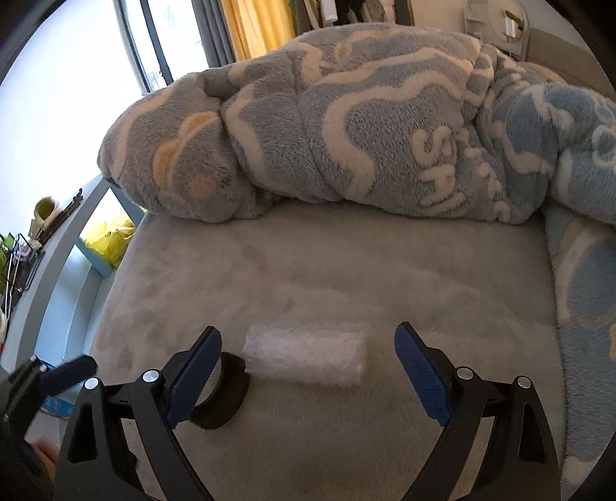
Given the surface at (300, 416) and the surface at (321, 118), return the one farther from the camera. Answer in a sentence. The more distant is the surface at (321, 118).
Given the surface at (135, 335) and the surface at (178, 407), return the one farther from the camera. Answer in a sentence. The more distant is the surface at (135, 335).
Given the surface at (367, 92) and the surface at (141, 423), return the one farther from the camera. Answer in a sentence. The more distant is the surface at (367, 92).
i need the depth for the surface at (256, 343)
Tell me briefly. Somewhere near 13.9 cm.
